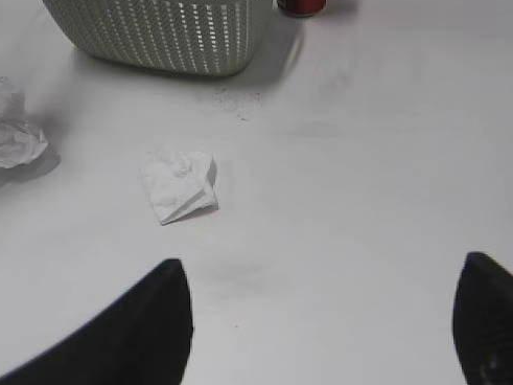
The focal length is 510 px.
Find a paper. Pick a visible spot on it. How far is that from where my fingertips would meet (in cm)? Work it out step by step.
Where the fingertips would meet: pixel (326, 298), depth ≈ 12.1 cm
Paper: pixel (177, 178), depth ≈ 40.1 cm
Forward = object depth - fingertip depth = 40.1 - 12.1 = 28.0 cm
Right of the fingertips ≈ -11.9 cm
Down from the fingertips ≈ -3.6 cm
Total distance = sqrt(forward^2 + right^2 + down^2) = sqrt(28.0^2 + (-11.9)^2 + (-3.6)^2) = 30.6 cm
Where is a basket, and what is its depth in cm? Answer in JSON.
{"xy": [121, 8], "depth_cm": 41.5}
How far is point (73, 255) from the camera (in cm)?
35.9
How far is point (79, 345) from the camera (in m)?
0.082
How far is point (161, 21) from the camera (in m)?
0.415
